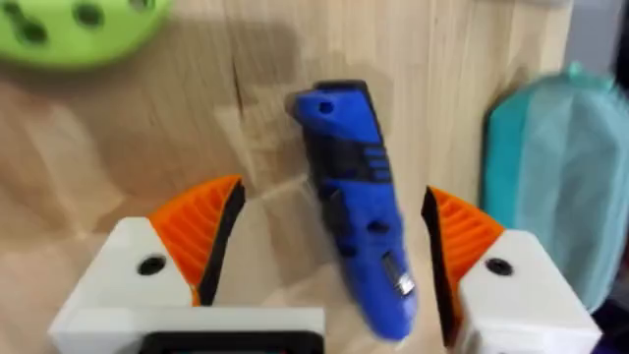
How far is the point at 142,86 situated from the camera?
6.75 inches

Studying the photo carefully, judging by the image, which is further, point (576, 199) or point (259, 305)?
point (576, 199)

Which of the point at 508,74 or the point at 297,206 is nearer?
the point at 297,206

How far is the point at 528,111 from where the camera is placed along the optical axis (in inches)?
11.23

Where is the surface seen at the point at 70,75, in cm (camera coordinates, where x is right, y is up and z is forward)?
(-10.8, 4.2, 15.6)

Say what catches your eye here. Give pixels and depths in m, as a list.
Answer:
- screwdriver (356,201): 0.202 m

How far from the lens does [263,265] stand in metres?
0.233

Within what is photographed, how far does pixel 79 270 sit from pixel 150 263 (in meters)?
0.061

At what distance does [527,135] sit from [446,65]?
0.296 feet

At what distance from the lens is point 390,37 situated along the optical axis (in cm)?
23.8

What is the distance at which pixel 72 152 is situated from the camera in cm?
16.5

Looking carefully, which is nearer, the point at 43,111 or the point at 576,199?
the point at 43,111

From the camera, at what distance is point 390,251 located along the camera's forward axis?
218 millimetres

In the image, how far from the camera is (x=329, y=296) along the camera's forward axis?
270mm

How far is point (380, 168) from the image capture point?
7.84 inches

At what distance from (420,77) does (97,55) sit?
0.660ft

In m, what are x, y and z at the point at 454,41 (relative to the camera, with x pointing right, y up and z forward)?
(0.102, 0.098, 0.270)

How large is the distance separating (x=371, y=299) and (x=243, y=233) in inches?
3.66
